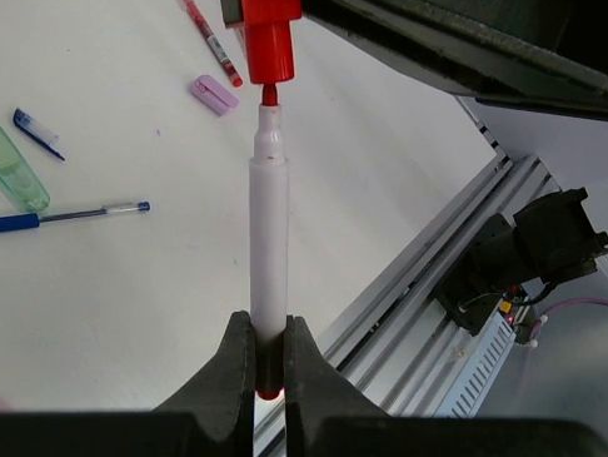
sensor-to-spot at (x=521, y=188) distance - 74.6 centimeters.
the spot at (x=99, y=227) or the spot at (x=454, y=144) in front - The spot at (x=99, y=227).
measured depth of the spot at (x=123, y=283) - 35.4 centimeters.
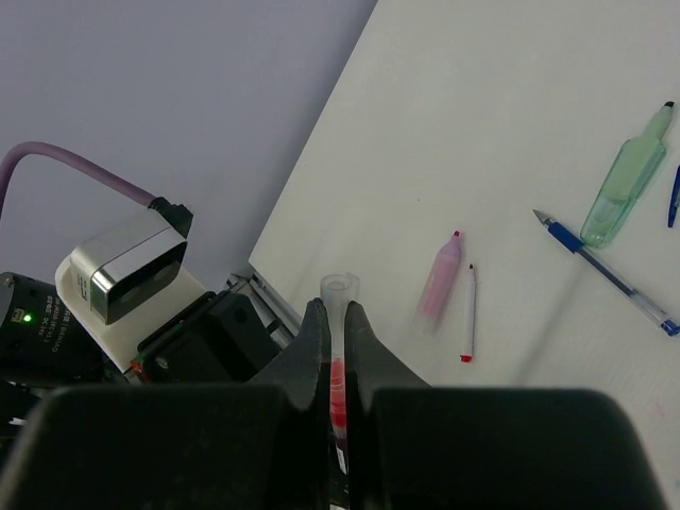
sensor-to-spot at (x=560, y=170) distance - 34.6 centimeters.
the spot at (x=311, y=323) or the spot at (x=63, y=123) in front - The spot at (x=311, y=323).
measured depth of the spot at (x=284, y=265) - 62.6 centimeters.
